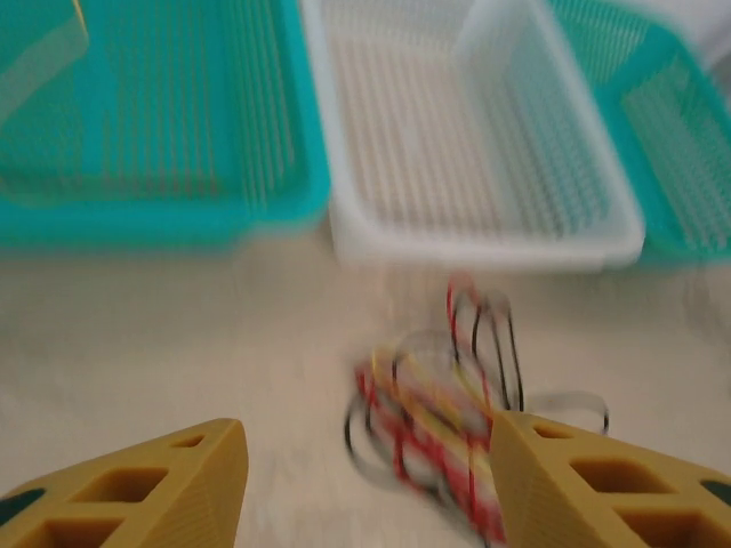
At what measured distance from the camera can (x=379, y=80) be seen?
455 mm

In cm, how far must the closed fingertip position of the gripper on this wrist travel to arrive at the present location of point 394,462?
23.5

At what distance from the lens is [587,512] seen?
0.187 ft

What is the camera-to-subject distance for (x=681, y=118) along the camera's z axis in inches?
22.23

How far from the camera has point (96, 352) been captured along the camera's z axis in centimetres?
26.4

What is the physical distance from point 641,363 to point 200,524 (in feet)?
1.601

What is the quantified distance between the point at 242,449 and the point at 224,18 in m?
0.411

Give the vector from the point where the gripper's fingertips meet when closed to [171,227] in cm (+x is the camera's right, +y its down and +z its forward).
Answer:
(-9.0, -5.5, 11.5)

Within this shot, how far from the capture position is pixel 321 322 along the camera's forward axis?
0.328 meters

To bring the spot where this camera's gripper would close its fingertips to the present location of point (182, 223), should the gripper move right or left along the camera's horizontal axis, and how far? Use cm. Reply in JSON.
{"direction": "left", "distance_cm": 8.5}

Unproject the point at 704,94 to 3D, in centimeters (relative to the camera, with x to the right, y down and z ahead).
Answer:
(42.6, -21.9, 54.6)

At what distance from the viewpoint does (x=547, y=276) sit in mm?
442

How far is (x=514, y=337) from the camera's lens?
1.293ft

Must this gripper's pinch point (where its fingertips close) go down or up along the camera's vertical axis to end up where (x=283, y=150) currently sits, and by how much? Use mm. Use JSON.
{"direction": "up", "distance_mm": 109}

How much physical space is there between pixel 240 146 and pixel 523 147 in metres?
0.276

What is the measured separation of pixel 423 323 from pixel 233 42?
0.923 ft

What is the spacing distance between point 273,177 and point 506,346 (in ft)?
0.799

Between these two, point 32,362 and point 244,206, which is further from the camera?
point 32,362

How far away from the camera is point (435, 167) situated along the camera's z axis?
43.3 cm

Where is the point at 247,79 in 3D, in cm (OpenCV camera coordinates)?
(-8.7, -14.6, 33.7)

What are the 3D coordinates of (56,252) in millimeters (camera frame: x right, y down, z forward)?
(-191, -11, 277)

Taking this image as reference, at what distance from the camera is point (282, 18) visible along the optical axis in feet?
0.969

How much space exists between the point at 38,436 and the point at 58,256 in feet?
0.352

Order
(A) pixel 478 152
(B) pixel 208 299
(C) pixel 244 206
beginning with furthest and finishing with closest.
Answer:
(A) pixel 478 152
(B) pixel 208 299
(C) pixel 244 206

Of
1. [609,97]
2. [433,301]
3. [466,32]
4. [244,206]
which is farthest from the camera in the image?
[609,97]

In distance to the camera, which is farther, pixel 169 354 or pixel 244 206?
pixel 169 354

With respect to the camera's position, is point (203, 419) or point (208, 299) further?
point (208, 299)
